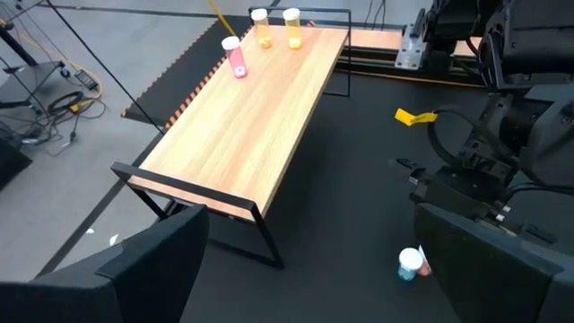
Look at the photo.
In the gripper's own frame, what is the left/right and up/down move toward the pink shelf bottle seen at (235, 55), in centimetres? 9.6cm left, then 6.1cm up.
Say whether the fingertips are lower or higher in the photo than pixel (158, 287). Higher.
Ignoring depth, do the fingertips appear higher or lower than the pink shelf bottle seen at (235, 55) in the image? Lower.
